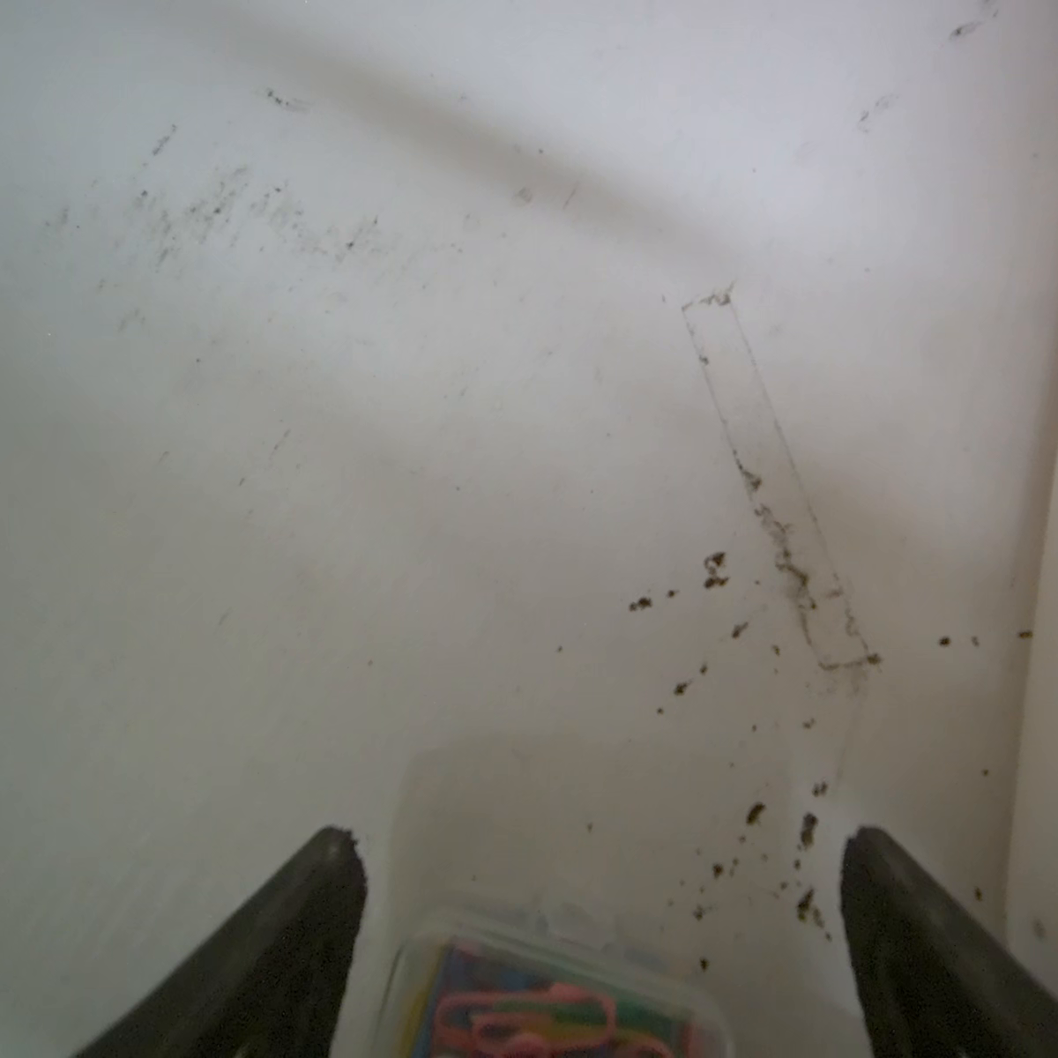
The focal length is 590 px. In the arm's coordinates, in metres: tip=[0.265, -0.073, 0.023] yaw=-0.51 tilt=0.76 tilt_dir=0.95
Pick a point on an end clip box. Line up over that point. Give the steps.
End clip box: pixel (558, 997)
Going straight down, the gripper lands at: (597, 840)
Gap right in the picture ≈ -0.007 m
Gap up in the picture ≈ -0.023 m
Picture right, in the arm's axes = (cos(yaw), sin(yaw)) = (cos(-0.51), sin(-0.51)) = (0.873, -0.488)
Picture up, in the arm's axes = (-sin(yaw), cos(yaw)) = (0.488, 0.873)
Move = gap right · picture right + gap up · picture up = -0.007 · (0.873, -0.488) + (-0.023) · (0.488, 0.873) = (-0.017, -0.017) m
New position = tip + move = (0.265, -0.073) + (-0.017, -0.017) = (0.248, -0.090) m
Length of the move = √((-0.017)² + (-0.017)²) = 0.024 m
Lined up to begin with (within 0.02 m)? 0.024 ≥ 0.02, so no
